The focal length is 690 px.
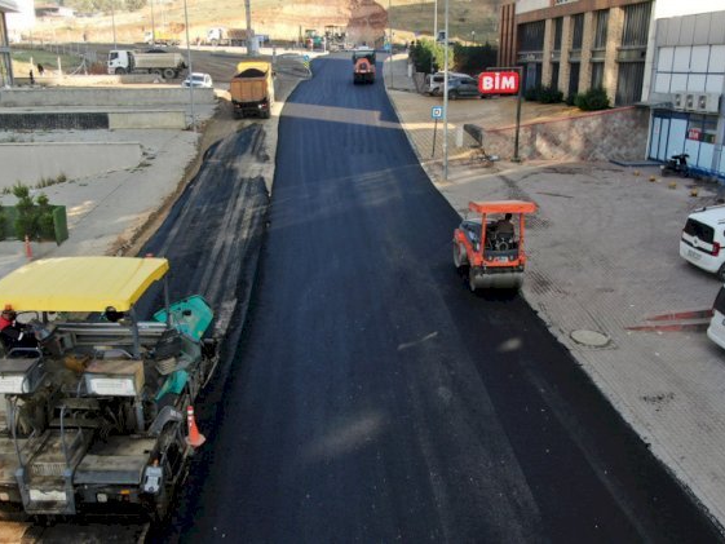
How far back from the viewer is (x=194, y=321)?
587 inches

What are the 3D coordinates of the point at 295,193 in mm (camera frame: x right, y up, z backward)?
(-2885, 3377, -29592)

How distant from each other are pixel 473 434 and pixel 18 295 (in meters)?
7.73

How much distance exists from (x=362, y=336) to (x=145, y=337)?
19.3 ft

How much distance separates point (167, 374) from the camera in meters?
11.0

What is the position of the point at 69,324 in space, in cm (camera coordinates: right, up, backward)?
(-471, -85, -1095)

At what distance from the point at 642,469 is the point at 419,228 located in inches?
577

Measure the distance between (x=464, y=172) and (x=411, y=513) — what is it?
2493 cm

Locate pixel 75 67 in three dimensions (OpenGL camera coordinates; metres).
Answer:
(-32.59, 23.20, -77.44)

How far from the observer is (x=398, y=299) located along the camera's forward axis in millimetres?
18463

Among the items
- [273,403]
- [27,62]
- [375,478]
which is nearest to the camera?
[375,478]

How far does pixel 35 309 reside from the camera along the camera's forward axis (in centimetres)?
969

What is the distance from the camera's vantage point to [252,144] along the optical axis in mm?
37468

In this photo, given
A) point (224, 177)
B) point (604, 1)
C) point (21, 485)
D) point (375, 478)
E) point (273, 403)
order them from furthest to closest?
point (604, 1)
point (224, 177)
point (273, 403)
point (375, 478)
point (21, 485)

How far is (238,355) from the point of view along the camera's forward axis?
50.0 ft

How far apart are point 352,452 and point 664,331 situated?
9160 mm

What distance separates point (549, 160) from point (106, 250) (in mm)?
23351

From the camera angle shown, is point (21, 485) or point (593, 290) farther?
point (593, 290)

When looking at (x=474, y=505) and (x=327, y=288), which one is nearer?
(x=474, y=505)

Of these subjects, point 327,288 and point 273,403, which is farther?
point 327,288

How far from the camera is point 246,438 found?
12.0 meters

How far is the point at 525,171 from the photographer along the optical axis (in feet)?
110

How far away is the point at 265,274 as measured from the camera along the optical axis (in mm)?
20381
